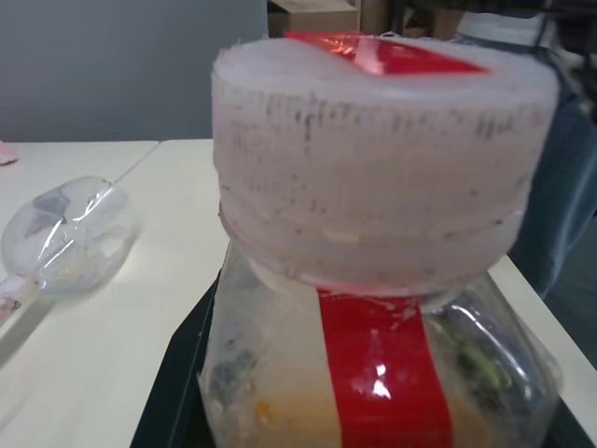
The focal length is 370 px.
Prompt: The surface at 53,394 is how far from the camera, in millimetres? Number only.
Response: 200

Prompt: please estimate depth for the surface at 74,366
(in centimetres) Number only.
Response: 21.7

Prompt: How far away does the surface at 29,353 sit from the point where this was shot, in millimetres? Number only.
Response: 226

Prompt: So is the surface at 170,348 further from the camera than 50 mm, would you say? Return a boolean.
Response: True

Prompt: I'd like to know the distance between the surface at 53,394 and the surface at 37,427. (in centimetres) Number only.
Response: 1.9

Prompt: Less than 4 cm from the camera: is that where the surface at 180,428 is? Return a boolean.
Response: False

